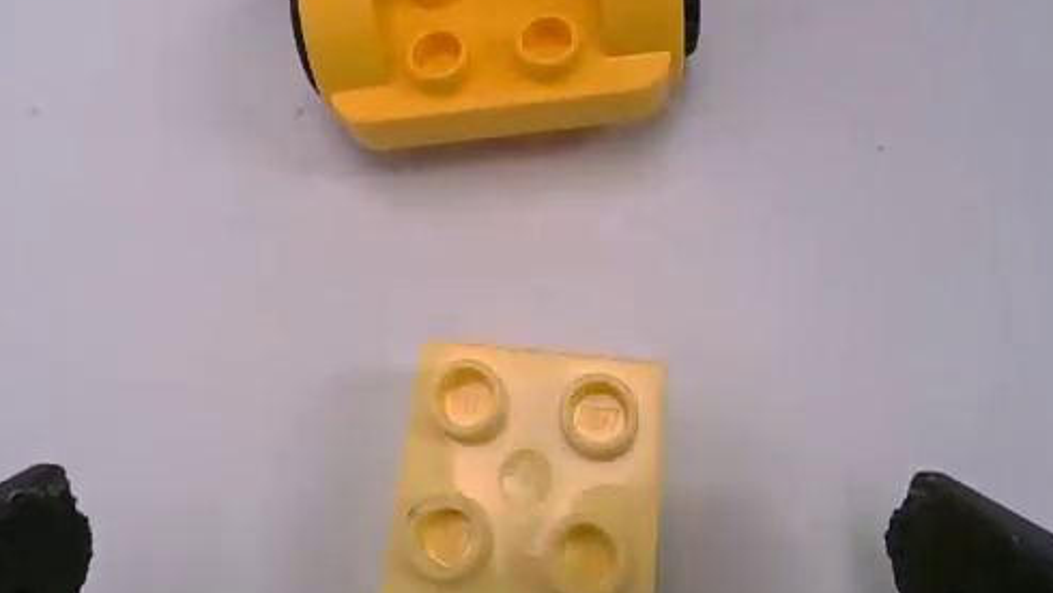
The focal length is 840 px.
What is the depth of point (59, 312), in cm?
14.3
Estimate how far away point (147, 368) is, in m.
0.137
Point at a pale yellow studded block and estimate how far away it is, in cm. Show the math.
Location: (521, 559)
Edge pixels: (393, 531), (657, 546)
Span in pixels = √((657 - 393)² + (546 - 531)²) = 264 px
Physical span ≈ 3.1 cm
Depth = focal length × physical span / span in pixels = 840 × 3.1 / 264 = 9.9 cm
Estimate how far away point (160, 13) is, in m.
0.166
